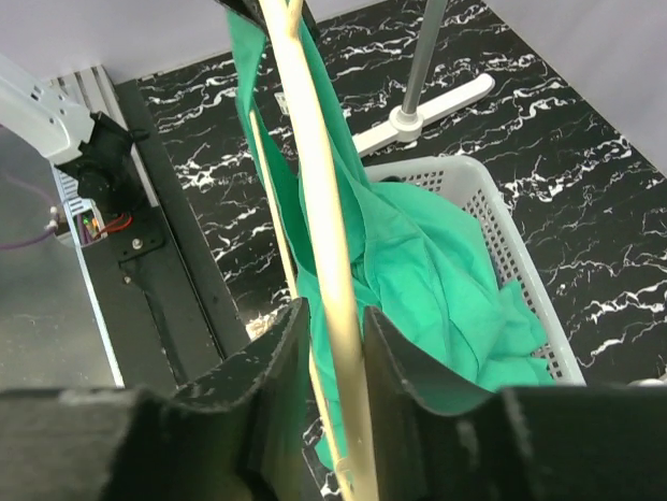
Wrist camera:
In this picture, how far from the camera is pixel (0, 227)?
61.7 cm
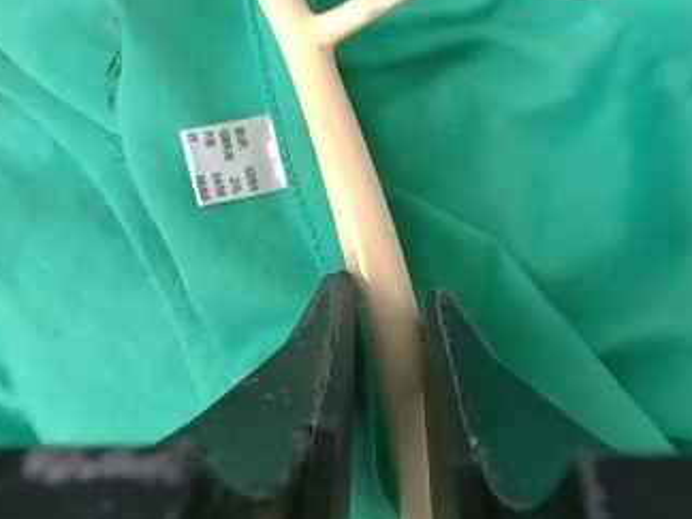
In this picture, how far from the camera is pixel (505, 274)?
16.7 cm
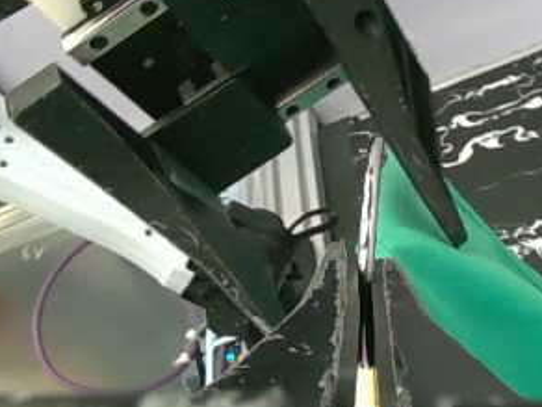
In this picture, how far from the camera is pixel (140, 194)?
25.3 cm
